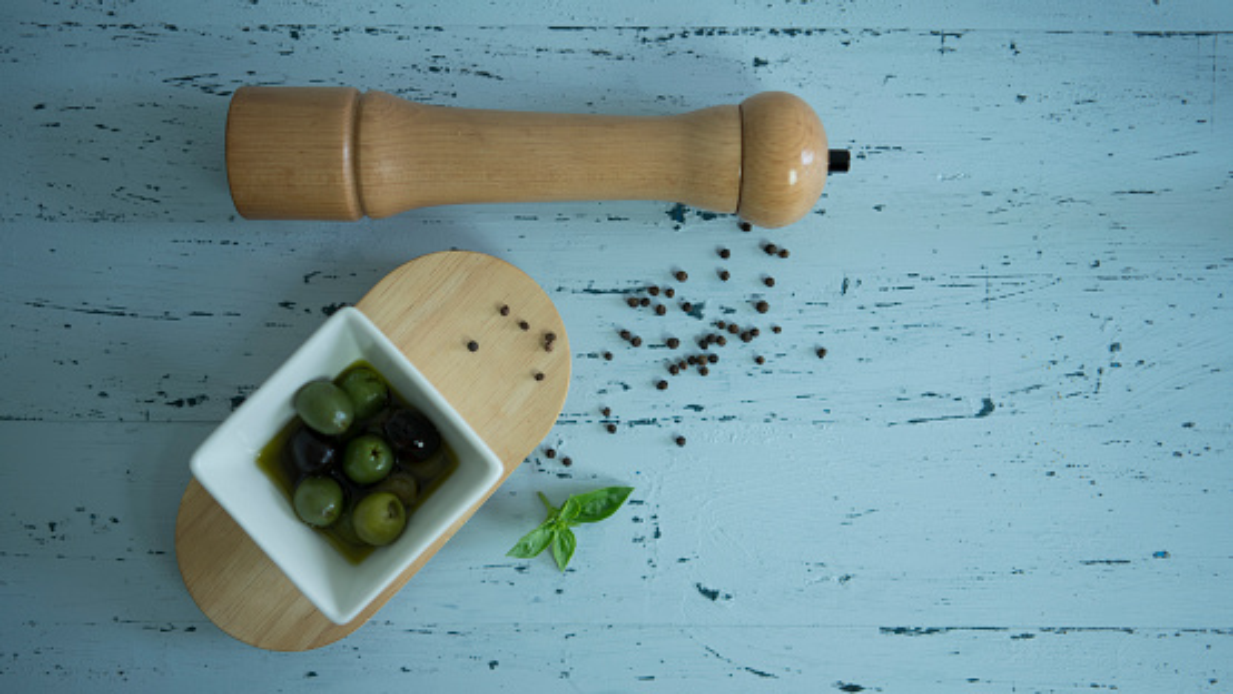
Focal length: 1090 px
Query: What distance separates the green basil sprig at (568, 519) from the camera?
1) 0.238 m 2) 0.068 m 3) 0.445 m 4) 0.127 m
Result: 3
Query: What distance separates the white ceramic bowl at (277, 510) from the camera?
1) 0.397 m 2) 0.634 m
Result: 1
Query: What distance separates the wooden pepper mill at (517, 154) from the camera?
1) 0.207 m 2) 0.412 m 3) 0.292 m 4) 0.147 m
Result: 2
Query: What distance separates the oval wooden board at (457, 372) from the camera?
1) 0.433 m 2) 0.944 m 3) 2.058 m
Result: 1
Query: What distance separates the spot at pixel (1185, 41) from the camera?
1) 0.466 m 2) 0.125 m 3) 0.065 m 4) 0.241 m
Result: 1
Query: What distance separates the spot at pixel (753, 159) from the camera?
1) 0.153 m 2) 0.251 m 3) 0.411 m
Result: 3
